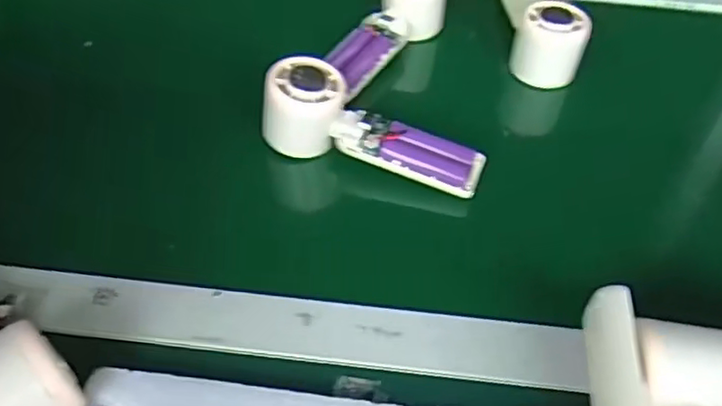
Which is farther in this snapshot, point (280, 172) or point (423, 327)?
point (280, 172)

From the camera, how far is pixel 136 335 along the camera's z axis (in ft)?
1.193

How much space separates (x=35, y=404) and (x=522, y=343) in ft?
0.852

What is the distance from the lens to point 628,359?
0.306 m

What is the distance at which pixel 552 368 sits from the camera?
35.4 cm

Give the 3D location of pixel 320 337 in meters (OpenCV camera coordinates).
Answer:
(-0.024, 0.079, 0.371)

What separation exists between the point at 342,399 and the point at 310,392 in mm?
18

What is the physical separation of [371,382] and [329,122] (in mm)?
193

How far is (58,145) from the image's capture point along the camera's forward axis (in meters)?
0.639

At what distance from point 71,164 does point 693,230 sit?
73.8 cm

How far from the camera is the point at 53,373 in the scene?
307 millimetres

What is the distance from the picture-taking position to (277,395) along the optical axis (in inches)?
13.37

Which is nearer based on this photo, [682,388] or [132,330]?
[682,388]

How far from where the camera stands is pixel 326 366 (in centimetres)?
36.1

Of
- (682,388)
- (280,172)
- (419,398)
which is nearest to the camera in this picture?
(682,388)

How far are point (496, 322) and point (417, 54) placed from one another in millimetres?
312

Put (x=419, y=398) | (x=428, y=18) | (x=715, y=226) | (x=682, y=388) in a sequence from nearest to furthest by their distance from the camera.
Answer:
(x=682, y=388), (x=419, y=398), (x=428, y=18), (x=715, y=226)

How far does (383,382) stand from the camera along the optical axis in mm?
358

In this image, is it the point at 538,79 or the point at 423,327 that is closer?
the point at 423,327

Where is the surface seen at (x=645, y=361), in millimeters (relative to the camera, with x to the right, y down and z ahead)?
(139, 78, 309)

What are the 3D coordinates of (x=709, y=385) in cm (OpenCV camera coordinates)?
(17.1, 9.0, 30.9)

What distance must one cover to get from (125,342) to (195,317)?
0.041 meters

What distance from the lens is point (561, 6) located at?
529 millimetres
